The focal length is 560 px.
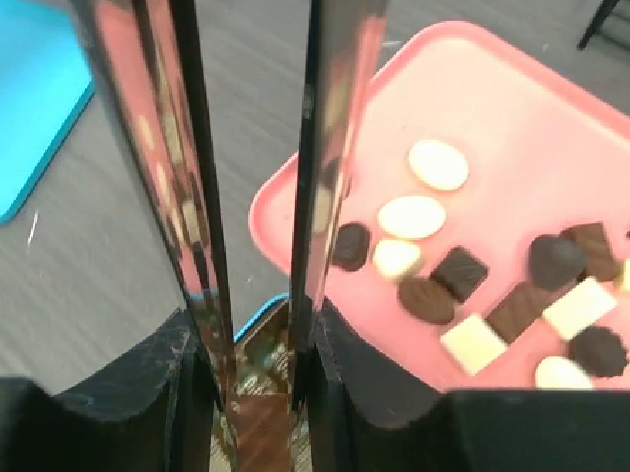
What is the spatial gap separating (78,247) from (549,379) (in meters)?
0.313

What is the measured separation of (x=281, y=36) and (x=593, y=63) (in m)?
0.222

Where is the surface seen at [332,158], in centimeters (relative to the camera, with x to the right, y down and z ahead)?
(0.2, -1.0, 6.9)

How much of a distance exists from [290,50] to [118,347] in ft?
0.820

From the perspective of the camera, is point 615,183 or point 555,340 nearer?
point 555,340

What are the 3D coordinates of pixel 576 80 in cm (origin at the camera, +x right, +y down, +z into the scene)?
(17.8, -10.7, 39.2)

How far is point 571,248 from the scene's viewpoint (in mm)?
333

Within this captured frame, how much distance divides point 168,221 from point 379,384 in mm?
40

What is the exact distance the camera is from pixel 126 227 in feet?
1.262

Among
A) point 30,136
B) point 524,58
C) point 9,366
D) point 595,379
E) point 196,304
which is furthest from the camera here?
point 30,136

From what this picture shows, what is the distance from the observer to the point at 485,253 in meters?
0.354

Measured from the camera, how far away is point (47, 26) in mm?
451

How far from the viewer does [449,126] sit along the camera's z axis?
385 mm

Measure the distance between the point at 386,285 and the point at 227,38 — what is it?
0.230 metres

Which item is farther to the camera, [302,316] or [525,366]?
[525,366]

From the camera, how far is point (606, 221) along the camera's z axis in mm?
355

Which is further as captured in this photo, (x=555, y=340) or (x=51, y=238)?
(x=51, y=238)

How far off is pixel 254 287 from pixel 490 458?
328 millimetres

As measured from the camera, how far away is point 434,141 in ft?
1.254

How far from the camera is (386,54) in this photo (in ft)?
1.355

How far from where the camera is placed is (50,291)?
374mm

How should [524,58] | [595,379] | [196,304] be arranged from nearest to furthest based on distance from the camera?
[196,304]
[595,379]
[524,58]

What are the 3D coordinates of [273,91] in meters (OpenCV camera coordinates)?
(-0.031, -0.107, 0.411)
